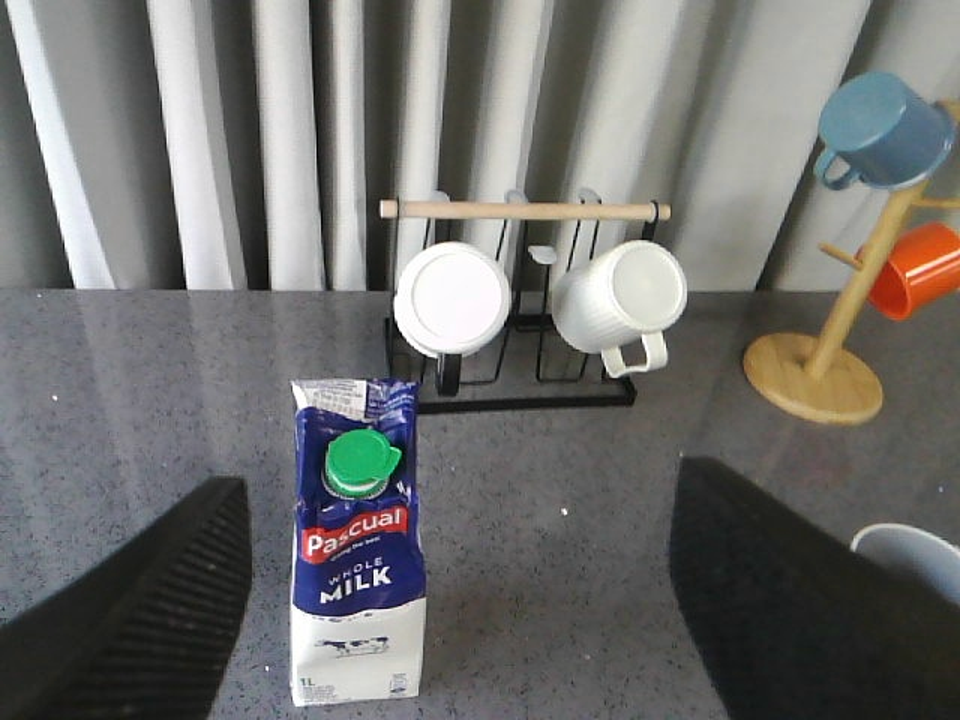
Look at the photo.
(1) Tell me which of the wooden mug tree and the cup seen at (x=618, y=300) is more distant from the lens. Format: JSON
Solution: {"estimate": "wooden mug tree"}
